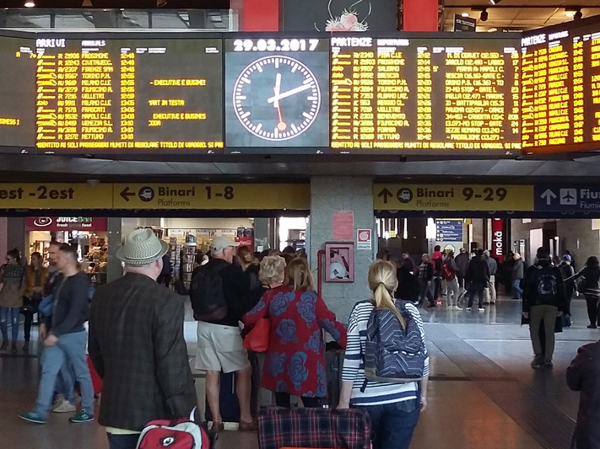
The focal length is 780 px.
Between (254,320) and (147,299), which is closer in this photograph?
(147,299)

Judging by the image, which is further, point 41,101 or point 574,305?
point 574,305

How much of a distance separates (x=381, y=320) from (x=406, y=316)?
166 millimetres

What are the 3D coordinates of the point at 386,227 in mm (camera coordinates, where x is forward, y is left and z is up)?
(40947, -4502, -132)

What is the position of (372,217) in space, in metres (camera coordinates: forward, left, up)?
(10.32, -0.96, 0.09)

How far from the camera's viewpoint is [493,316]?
1882 centimetres

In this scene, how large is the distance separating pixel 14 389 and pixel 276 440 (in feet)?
21.6

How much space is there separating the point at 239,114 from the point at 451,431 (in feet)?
12.2

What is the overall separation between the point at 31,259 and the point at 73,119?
557cm

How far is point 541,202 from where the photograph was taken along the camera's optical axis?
11233 mm

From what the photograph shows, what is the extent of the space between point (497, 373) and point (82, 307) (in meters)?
5.90

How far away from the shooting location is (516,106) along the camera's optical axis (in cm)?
794

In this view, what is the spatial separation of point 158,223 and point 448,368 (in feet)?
56.1

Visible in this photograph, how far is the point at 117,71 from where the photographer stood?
7970mm

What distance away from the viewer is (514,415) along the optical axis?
803cm

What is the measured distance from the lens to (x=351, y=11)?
34.2 feet

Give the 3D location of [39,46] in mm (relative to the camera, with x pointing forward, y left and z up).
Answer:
(8029, 2668, 1822)

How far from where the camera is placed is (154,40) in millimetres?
7949

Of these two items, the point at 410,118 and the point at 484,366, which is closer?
the point at 410,118

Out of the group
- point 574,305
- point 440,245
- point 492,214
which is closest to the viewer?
point 492,214

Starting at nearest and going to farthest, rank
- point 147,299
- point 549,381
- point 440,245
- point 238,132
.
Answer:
point 147,299 → point 238,132 → point 549,381 → point 440,245

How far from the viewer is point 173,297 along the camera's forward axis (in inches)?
143

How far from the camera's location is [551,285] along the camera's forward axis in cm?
1115
